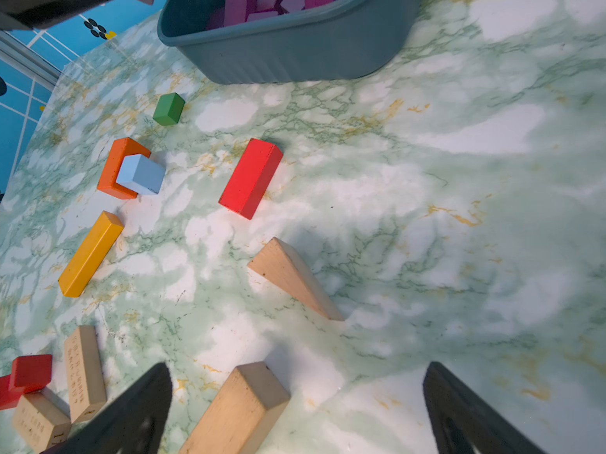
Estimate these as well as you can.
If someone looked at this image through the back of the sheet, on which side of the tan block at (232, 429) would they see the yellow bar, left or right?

right

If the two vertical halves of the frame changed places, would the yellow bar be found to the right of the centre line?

yes

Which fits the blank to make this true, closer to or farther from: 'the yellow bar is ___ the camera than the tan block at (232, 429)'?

farther from

